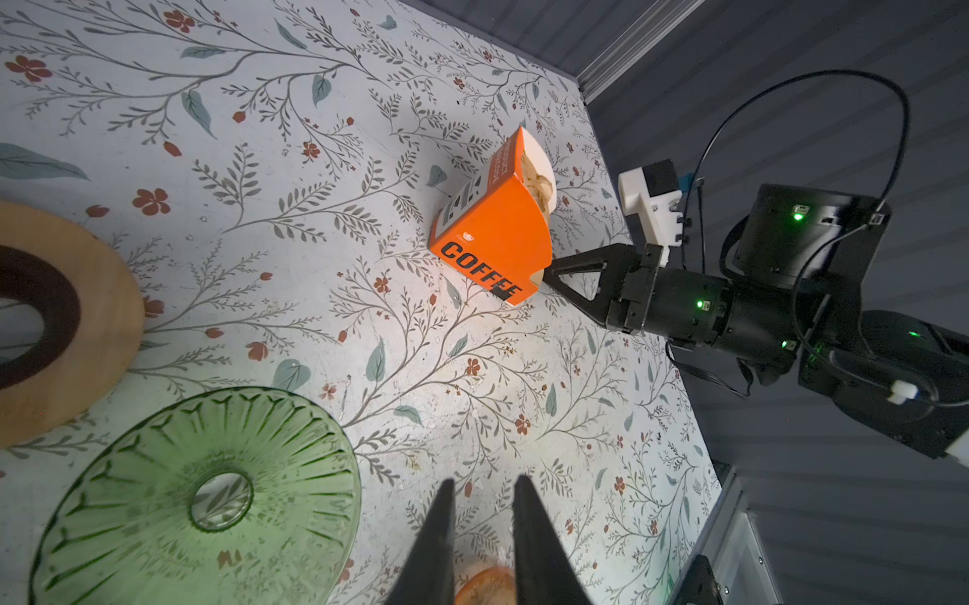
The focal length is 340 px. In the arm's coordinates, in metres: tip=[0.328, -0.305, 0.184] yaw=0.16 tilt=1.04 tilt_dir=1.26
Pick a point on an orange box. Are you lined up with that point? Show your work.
Orange box: pixel (489, 232)
Where the gripper would land, going straight down: (365, 485)
Gap right in the image ≈ 0.084 m
Gap up in the image ≈ 0.171 m
Image right, in the arm's axes = (cos(yaw), sin(yaw)) = (cos(0.16), sin(0.16)) = (0.987, 0.159)
Image up, in the arm's axes = (-sin(yaw), cos(yaw)) = (-0.159, 0.987)
Move = gap right · image right + gap up · image up = 0.084 · (0.987, 0.159) + 0.171 · (-0.159, 0.987) = (0.056, 0.182) m
New position = tip + move = (0.328, -0.305) + (0.056, 0.182) = (0.384, -0.123) m
Distance to move = √(0.056² + 0.182²) = 0.190 m
Lined up (within 0.02 m)? 0.190 ≥ 0.02, so no
